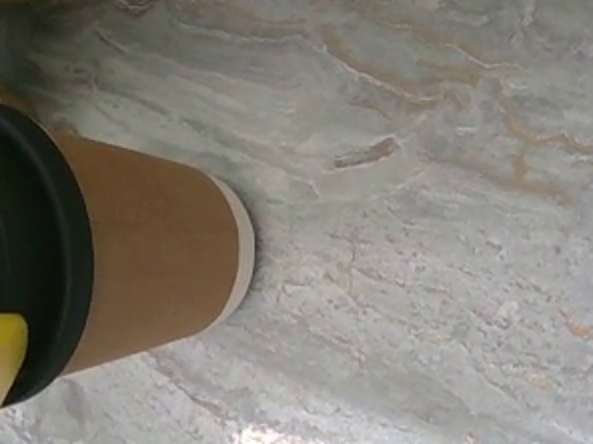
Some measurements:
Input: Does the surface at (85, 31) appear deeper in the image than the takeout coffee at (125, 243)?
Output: yep
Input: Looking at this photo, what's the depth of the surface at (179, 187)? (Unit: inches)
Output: 10.2
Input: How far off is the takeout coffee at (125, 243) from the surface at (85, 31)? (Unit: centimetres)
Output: 15.3
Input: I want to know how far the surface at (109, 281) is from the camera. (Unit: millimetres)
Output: 216
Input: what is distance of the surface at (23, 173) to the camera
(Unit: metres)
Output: 0.207
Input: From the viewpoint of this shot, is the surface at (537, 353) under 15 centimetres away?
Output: nope
